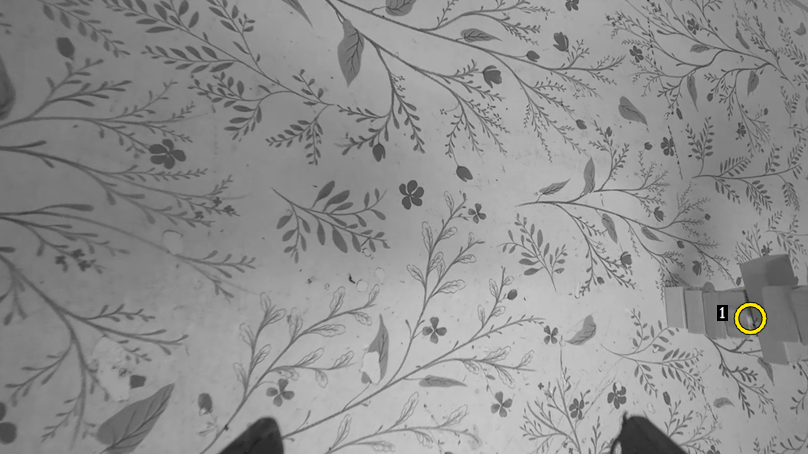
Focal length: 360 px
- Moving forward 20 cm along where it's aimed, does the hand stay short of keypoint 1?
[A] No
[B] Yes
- A
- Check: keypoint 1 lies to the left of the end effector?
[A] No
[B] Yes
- A
